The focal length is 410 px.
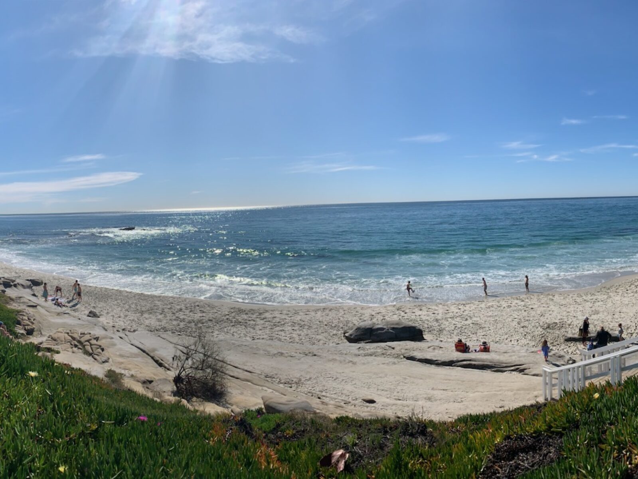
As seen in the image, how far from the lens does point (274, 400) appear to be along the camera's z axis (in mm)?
9833

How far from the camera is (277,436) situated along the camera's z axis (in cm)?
652

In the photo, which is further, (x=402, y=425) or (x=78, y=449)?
(x=402, y=425)

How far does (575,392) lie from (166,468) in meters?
4.82

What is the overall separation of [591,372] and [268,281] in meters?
28.5

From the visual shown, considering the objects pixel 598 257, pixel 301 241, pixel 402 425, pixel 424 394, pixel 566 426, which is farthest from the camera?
pixel 301 241

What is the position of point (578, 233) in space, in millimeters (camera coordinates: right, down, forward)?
(40054, -813, 60054)

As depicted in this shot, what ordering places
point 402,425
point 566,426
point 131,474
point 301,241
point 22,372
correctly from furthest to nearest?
1. point 301,241
2. point 402,425
3. point 22,372
4. point 566,426
5. point 131,474

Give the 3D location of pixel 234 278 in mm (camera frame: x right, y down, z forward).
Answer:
(-7742, 3655, 38445)

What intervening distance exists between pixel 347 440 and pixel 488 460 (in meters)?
2.20

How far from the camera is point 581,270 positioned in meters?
34.0

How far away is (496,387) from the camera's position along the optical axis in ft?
41.0

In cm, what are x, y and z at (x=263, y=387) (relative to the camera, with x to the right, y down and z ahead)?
(-185, 505, 1404)

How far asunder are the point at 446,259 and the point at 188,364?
115 ft

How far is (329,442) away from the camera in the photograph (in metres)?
5.93

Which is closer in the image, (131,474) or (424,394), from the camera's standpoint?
(131,474)

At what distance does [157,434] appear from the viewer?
15.3 ft

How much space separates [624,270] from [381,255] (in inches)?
952

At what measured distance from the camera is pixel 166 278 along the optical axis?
40482 mm

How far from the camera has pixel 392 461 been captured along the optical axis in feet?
14.9

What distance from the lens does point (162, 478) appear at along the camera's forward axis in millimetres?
3404

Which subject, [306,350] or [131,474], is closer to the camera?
[131,474]

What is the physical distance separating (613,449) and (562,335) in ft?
58.7
